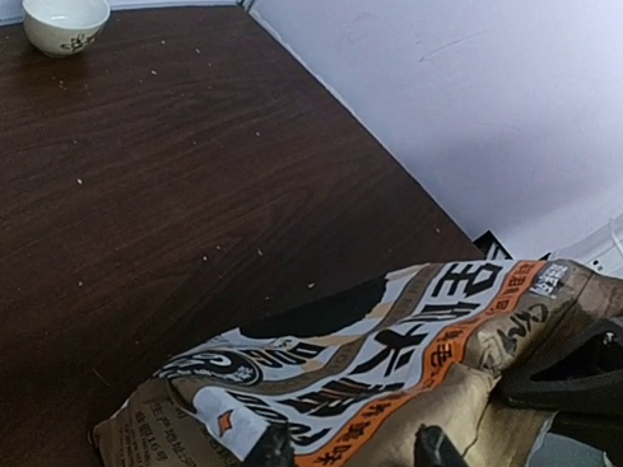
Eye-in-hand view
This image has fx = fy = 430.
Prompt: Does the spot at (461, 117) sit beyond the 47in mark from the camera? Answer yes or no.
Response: No

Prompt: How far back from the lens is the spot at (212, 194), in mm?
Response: 477

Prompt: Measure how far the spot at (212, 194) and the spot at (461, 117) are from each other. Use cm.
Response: 47.9

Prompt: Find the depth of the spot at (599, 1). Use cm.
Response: 50.5

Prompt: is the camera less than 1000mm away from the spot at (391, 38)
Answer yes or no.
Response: Yes

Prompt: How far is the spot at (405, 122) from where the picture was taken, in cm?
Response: 77.9

